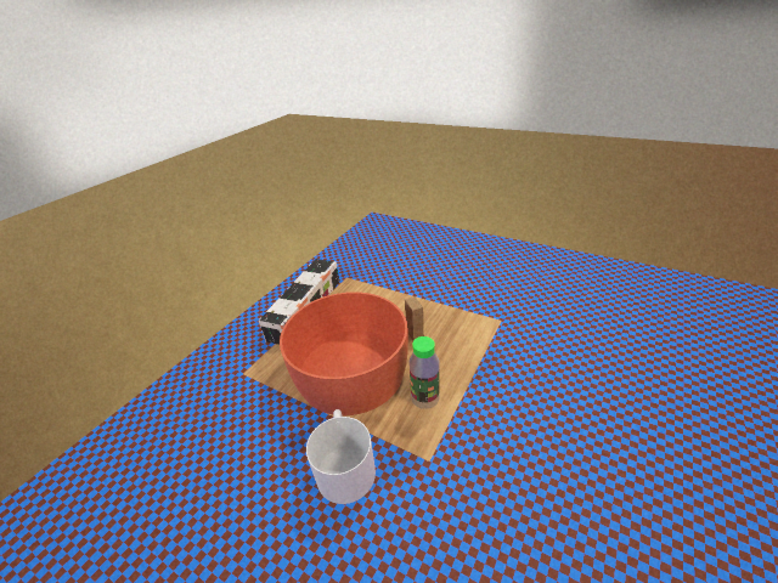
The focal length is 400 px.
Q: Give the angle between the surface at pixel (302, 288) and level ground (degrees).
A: 0°
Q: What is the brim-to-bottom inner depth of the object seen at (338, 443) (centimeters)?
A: 6.5 centimetres
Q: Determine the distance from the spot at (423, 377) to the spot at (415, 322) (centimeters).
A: 14.6 centimetres
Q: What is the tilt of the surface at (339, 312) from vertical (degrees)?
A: 4°
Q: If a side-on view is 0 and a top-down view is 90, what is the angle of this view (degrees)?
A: 36°
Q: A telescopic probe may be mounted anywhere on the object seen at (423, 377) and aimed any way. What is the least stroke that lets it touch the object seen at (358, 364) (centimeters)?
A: 1.4 centimetres
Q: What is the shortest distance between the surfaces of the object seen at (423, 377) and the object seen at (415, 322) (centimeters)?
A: 10.0 centimetres
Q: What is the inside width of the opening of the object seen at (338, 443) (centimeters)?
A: 7.6 centimetres
